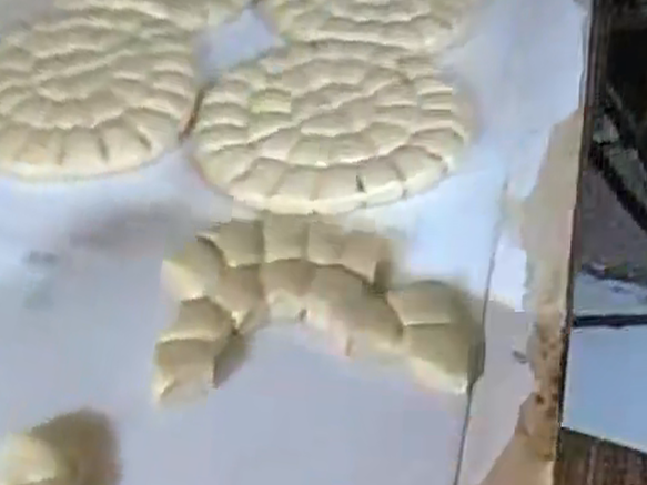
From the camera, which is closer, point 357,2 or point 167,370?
point 167,370

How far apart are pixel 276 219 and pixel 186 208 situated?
90 millimetres

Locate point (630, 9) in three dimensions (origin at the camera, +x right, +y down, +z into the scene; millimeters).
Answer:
(524, -398, 1486)

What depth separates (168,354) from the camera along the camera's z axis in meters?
0.663

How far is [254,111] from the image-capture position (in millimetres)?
889

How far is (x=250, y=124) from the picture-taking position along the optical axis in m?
0.869

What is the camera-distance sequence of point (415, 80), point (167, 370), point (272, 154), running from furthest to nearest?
1. point (415, 80)
2. point (272, 154)
3. point (167, 370)

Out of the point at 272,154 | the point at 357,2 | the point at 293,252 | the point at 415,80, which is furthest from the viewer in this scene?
the point at 357,2

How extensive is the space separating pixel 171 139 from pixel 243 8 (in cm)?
27.9

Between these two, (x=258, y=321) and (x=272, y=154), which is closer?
(x=258, y=321)

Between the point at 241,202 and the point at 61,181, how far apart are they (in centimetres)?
17.7

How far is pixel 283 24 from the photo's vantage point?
3.409ft

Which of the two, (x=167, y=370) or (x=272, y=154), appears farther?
(x=272, y=154)

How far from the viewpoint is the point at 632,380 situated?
2.035 m

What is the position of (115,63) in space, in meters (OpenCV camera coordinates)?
(-0.221, -0.191, 0.926)

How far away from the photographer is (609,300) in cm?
196.2

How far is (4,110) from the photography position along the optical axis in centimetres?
85.6

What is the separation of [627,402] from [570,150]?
126.3 cm

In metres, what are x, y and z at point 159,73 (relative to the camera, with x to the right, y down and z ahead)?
(-0.176, -0.181, 0.930)

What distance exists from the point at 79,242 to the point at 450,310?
1.089 ft

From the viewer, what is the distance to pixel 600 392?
2.022 metres

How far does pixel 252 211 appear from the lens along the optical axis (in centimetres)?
78.6

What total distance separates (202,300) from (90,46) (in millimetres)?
396
